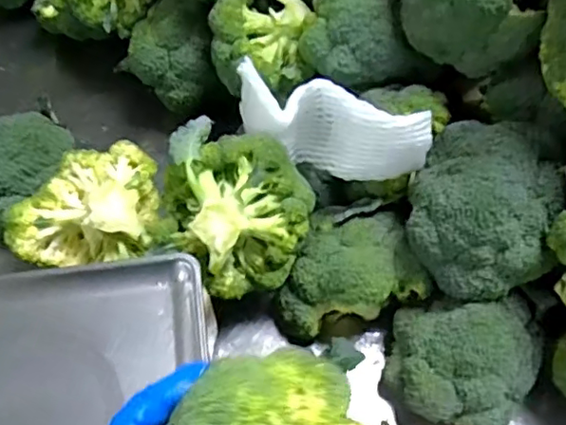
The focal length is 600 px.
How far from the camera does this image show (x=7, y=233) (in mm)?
516

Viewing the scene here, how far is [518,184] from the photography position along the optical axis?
0.431 m

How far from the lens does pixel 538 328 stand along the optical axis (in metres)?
0.484

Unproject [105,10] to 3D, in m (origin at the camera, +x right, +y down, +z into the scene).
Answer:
(-0.193, -0.219, 0.653)

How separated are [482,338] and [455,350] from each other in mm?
23

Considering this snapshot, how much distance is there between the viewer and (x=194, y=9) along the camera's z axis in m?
0.622

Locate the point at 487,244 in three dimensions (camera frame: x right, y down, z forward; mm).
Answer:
(148, 23, 435)

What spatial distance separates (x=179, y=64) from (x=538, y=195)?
0.384m

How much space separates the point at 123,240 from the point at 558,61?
1.231ft

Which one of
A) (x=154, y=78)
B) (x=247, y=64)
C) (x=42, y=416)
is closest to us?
(x=42, y=416)

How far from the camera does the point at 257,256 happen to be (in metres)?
0.509

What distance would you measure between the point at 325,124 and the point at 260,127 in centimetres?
5.6

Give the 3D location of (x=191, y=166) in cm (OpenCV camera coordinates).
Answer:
(-7.3, -3.7, 47.9)

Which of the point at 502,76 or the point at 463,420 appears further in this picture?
the point at 502,76

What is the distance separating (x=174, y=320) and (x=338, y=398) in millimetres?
209

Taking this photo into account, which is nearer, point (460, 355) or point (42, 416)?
point (42, 416)

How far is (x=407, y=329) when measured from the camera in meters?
0.485

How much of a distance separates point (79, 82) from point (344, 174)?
0.498 m

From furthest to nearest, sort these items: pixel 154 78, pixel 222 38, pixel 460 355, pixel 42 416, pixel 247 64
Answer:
pixel 154 78, pixel 222 38, pixel 247 64, pixel 460 355, pixel 42 416

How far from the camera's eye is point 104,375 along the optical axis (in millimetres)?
428

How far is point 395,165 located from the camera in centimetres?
47.9

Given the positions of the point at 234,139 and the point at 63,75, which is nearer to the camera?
the point at 234,139

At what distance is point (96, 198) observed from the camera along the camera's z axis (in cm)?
50.7
